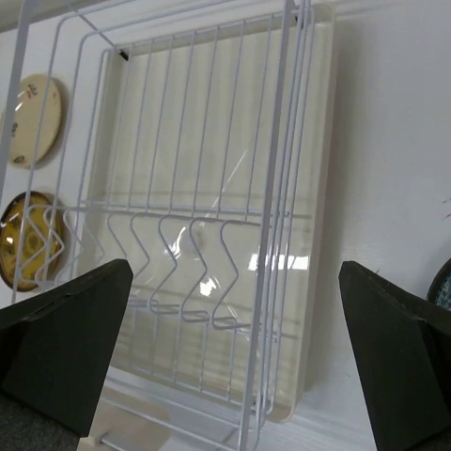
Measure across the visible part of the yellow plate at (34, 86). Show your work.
Physical span ≈ 14.8 cm
Edges: (29, 166), (45, 75)
Span in the image = √((45 − 29)² + (166 − 75)²) = 92 px
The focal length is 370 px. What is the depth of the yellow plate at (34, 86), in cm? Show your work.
Distance from the camera = focal length × physical span ÷ span in the image = 370 × 14.8 ÷ 92 = 59.5 cm
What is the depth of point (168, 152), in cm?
43.1
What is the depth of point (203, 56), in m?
0.418
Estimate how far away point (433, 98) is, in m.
0.326
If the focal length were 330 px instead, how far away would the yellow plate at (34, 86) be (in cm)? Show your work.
Distance from the camera = focal length × physical span ÷ span in the image = 330 × 14.8 ÷ 92 = 53.1 cm
